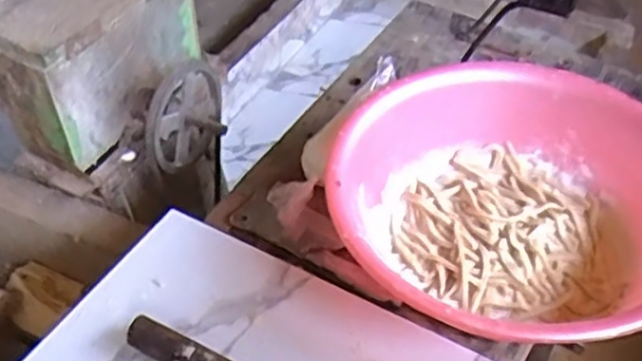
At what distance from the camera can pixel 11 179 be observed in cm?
123.3

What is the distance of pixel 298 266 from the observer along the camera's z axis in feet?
2.703

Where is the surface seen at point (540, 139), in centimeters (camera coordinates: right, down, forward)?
(28.8, -5.4, 93.3)

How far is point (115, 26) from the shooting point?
114.5 centimetres

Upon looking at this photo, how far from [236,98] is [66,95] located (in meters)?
1.187

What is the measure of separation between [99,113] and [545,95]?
696 mm

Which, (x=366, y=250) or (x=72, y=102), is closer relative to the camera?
(x=366, y=250)

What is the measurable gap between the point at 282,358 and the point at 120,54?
65.3 centimetres

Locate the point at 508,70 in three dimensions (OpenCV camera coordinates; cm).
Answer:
(24.1, -14.1, 91.8)

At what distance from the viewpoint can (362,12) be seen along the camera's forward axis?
273.8cm

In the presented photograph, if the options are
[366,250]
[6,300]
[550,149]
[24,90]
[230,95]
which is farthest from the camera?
[230,95]

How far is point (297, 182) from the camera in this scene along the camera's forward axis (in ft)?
2.974

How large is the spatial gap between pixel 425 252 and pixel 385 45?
44.2cm

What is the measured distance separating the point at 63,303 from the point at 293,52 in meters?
1.450

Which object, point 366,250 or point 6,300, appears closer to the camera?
point 366,250

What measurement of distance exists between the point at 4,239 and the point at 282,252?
668 mm

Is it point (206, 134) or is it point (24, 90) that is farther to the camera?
point (206, 134)

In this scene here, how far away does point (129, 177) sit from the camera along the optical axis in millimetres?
1238

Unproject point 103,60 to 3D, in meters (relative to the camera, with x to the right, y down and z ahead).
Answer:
(-0.345, -0.191, 1.142)

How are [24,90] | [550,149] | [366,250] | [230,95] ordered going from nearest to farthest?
[366,250], [550,149], [24,90], [230,95]

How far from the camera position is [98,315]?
779 mm

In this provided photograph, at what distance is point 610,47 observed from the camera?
7.391 ft

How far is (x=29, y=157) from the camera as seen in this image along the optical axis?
4.008 ft
